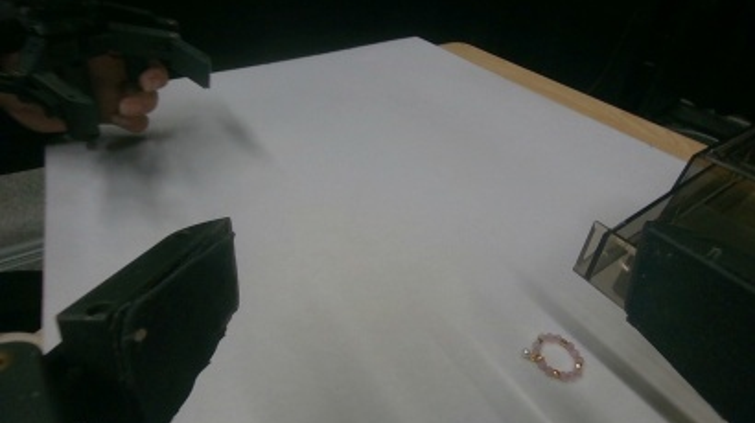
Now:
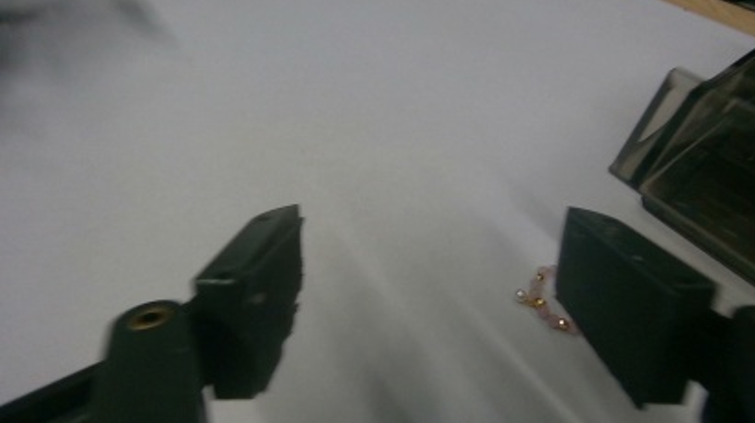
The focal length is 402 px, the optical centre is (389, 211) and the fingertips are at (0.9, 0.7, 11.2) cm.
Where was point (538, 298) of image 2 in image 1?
[538, 355]
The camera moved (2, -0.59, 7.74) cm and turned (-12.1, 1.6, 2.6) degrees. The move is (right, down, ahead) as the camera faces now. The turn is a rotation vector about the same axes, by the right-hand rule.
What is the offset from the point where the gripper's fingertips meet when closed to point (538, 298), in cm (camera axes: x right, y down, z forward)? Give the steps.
Same point in image 1: (538, 355)
Lens distortion: small
Corrected for the turn = (538, 355) rotated by (12.1, -1.6, -2.6) degrees = (523, 258)
Disparity in y = 258 - 298 = -40 px
Pixels from centre = 258 - 211 = 47 px
Depth = (focal length * move down - pixels from centre * move ahead) / disparity = (402 * (-0.59) - 47 * 7.74) / (-40) = (-237.18 - 363.78) / (-40) = -600.96 / (-40) = 15.0 cm
Right of the camera = (x - centre x) * depth / focal length = (538 - 389) * 15.0 / 402 = 5.6 cm
Down from the camera = (y - centre y) * depth / focal length = (298 - 211) * 15.0 / 402 = 3.2 cm
Offset = (right, down, depth) - fingertips = (5.6, 3.2, 15.0) - (0.9, 0.7, 11.2) = (4.7, 2.5, 3.8) cm
Between the fingers? no
